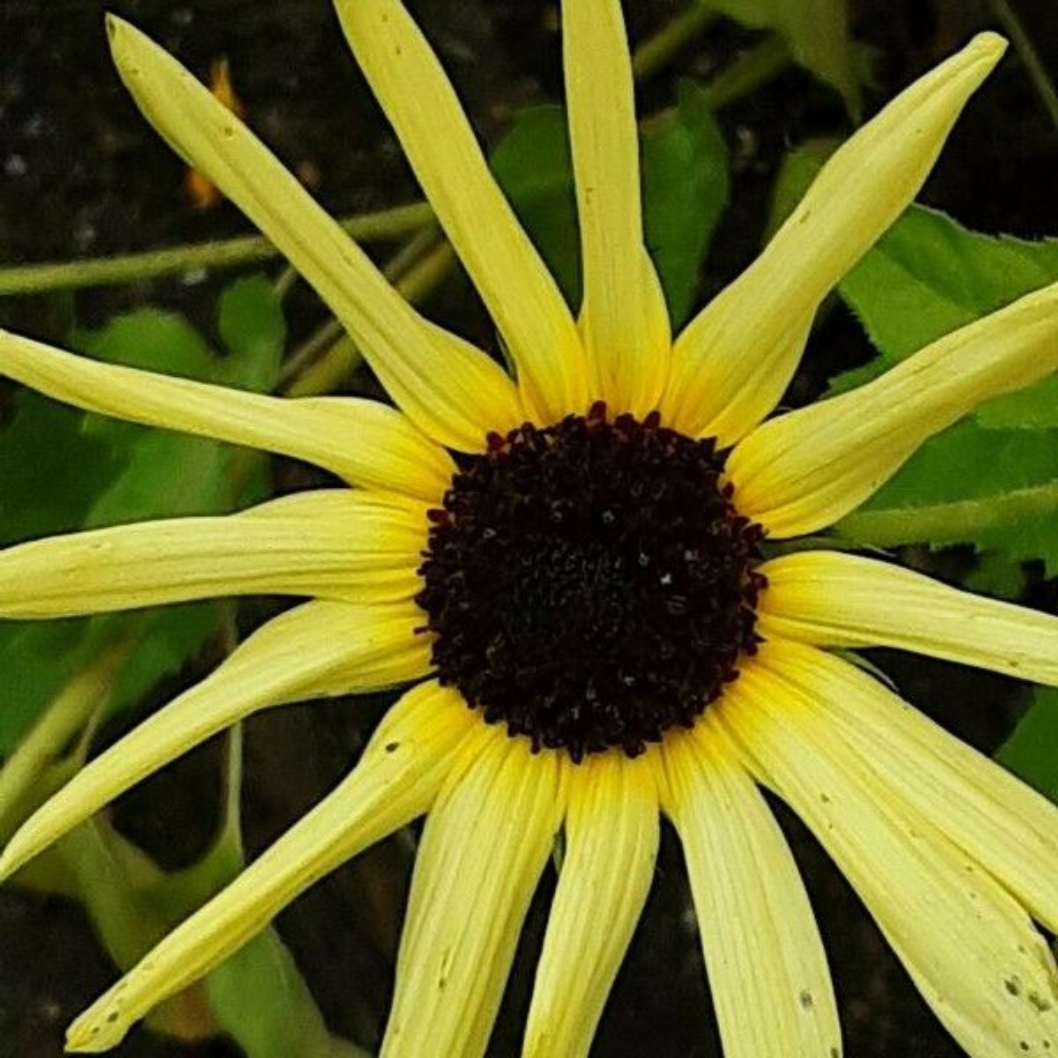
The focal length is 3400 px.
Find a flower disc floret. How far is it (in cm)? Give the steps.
Position in the image: (591, 581)
Endpoints: (510, 732), (679, 436)
Apparent size = sqrt((679 - 510)^2 + (732 - 436)^2) = 341 px
Physical size: about 2.1 cm
Distance = focal length * physical size / apparent size = 3400 * 2.1 / 341 = 20.9 cm
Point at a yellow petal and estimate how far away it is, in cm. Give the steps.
Position in the image: (320, 254)
Endpoints: (108, 18), (489, 427)
Apparent size = sqrt((489 - 108)^2 + (427 - 18)^2) = 559 px
Physical size: about 3.4 cm
Distance = focal length * physical size / apparent size = 3400 * 3.4 / 559 = 20.7 cm
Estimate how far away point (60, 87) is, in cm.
30.2
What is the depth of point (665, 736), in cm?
20.9
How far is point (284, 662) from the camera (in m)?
0.207
